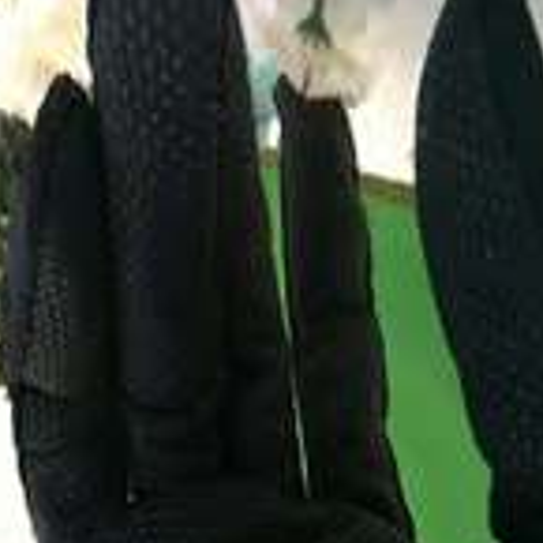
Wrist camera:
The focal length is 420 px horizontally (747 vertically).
Point (249, 436) lies at roughly 8 centimeters from the camera.
Point (447, 410) lies at roughly 110 centimeters from the camera.
Point (327, 65) lies at roughly 14 centimeters from the camera.
